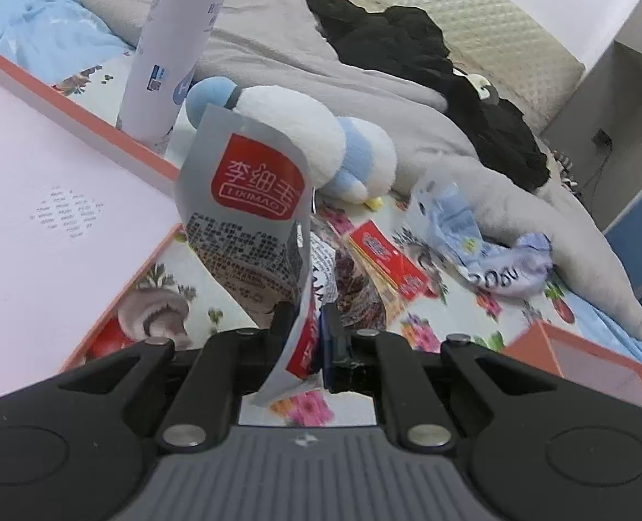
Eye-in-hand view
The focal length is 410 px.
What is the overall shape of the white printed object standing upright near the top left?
A long cylinder
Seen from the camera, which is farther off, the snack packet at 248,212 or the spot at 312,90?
the spot at 312,90
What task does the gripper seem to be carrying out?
It seems to be picking up a packet from a cluttered surface.
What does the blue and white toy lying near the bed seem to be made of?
Soft plush fabric
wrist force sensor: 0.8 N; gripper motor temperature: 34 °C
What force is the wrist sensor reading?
The wrist sensor is reading 0.8 N.
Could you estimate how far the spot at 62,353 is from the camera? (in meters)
roughly 0.226 meters
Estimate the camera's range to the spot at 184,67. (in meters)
roughly 0.318 meters
